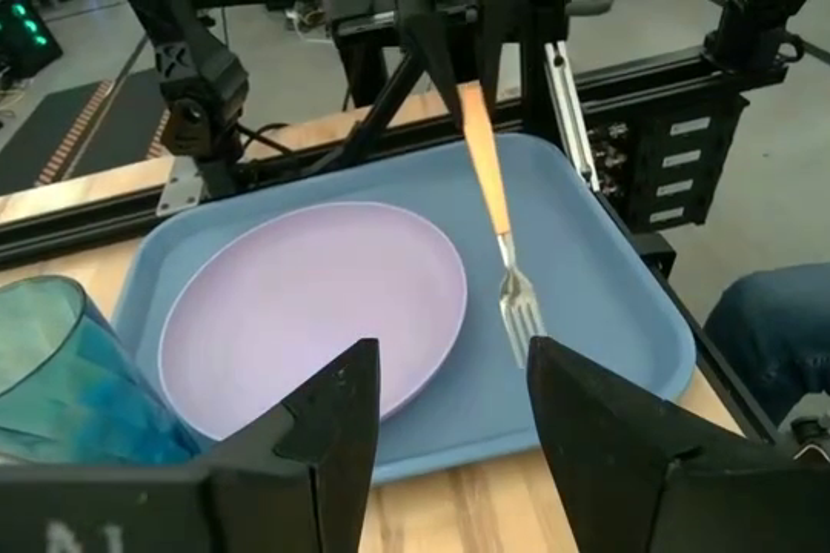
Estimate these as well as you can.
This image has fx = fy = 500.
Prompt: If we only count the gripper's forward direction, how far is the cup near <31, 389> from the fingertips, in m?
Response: The cup near <31, 389>: 0.102 m.

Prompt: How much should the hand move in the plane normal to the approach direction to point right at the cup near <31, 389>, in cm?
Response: It's 18.7 cm to the left and 7.1 cm down in the gripper's frame.

